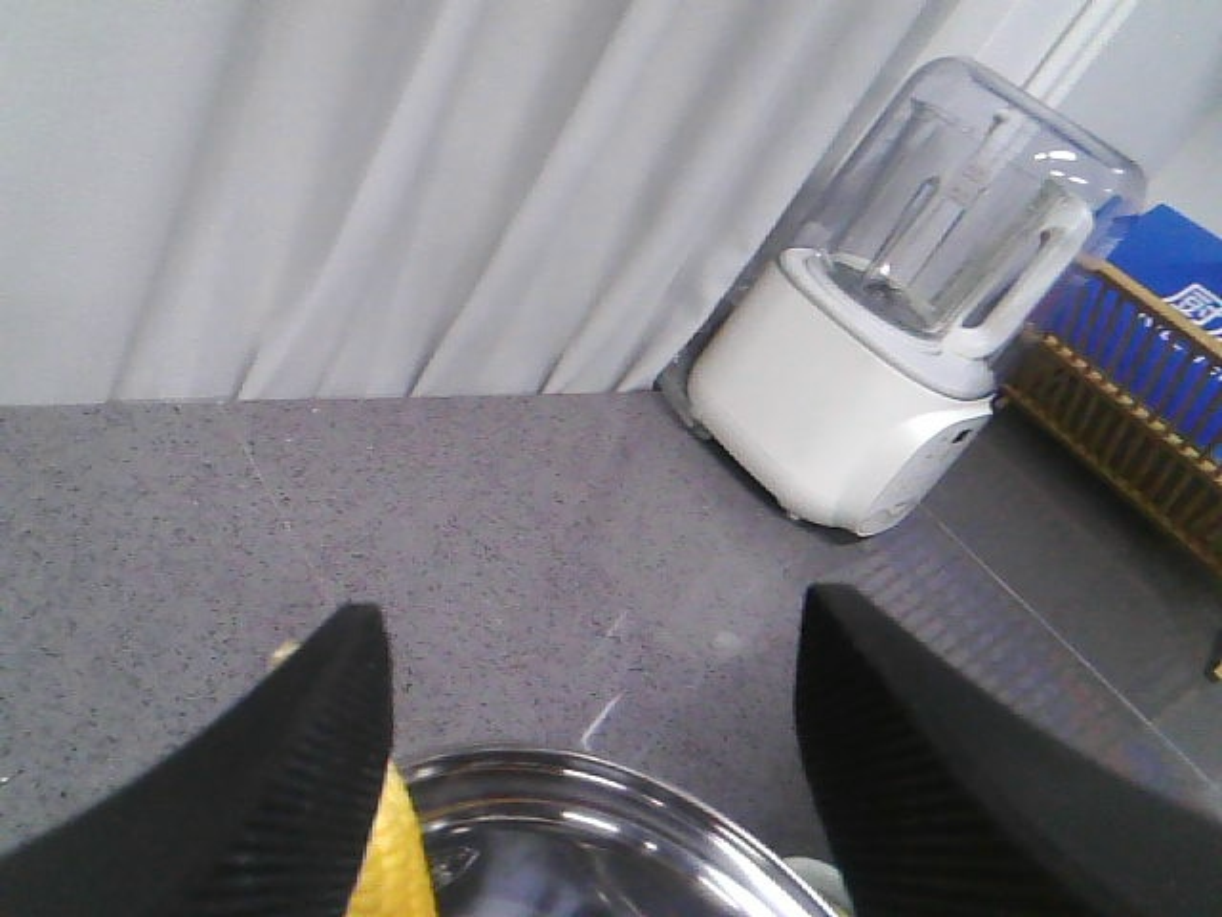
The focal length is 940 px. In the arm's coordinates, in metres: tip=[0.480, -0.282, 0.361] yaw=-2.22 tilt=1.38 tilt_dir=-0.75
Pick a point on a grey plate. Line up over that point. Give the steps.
Grey plate: at (531, 831)
Where the gripper would land: below the image
Offset right in the image ≈ 0.093 m
Offset up in the image ≈ 0.117 m
Image right, in the arm's axes = (cos(yaw), sin(yaw)) = (cos(-2.22), sin(-2.22)) = (-0.605, -0.797)
Image up, in the arm's axes = (-sin(yaw), cos(yaw)) = (0.797, -0.605)
Move = offset right × image right + offset up × image up = 0.093 × (-0.605, -0.797) + 0.117 × (0.797, -0.605) = (0.037, -0.145) m
Goal = tip + move = (0.480, -0.282) + (0.037, -0.145) = (0.517, -0.427) m
Length of the move = √(0.037² + (-0.145)²) = 0.150 m
Lined up before the move (within 0.02 m)? 0.150 ≥ 0.02, so no
